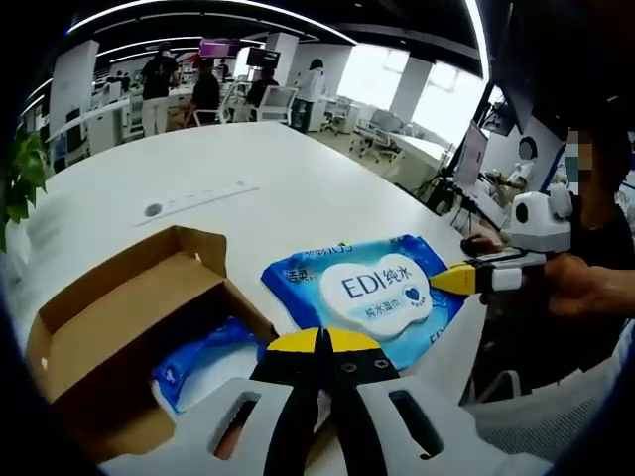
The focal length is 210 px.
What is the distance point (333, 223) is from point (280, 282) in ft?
0.988

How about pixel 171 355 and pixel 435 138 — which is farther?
pixel 435 138

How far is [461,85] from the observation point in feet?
9.375

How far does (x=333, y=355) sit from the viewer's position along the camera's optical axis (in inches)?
3.24

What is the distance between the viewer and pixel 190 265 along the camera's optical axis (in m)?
0.207

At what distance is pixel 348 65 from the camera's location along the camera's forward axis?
411.4 cm

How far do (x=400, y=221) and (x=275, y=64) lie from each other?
3.788 m

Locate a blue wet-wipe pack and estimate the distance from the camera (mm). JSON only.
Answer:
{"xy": [363, 293], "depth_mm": 145}

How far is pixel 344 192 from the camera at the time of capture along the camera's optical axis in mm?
542

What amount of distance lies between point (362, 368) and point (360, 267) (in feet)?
0.324

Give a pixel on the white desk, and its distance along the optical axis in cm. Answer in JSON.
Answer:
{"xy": [298, 179], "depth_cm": 53.1}

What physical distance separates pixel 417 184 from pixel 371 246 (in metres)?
2.488

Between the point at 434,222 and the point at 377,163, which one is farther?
the point at 377,163

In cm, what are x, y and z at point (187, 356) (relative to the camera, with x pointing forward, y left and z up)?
(12.9, 11.9, -10.3)

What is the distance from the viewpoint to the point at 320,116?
12.308 feet

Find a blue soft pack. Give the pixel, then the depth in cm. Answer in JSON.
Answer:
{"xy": [195, 359], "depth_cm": 13.4}

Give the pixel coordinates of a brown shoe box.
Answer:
(119,327)

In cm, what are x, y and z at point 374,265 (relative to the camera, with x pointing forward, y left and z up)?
(17.3, -4.1, -2.4)

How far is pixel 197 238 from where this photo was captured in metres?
0.203

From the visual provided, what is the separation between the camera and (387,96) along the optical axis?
3.949 metres

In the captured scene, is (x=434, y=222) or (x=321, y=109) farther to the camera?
(x=321, y=109)
